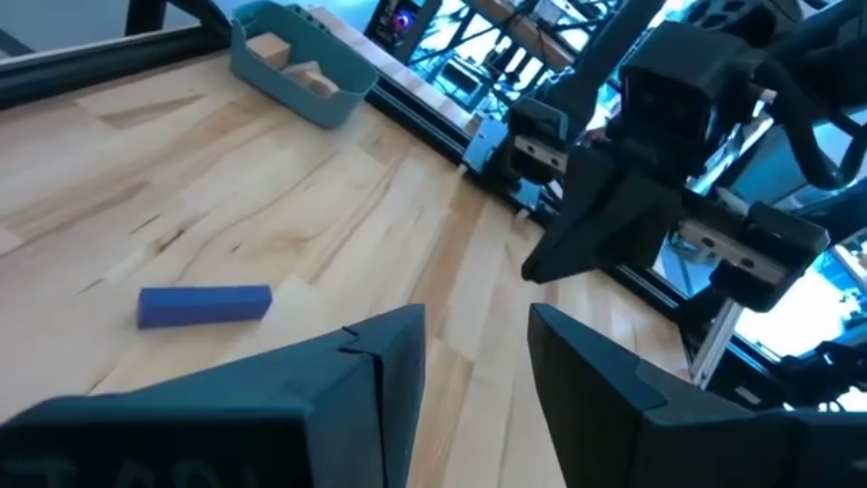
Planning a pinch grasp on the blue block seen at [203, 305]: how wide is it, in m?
Approximately 0.024 m.

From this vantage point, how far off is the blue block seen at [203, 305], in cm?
Depth: 27.6 cm.

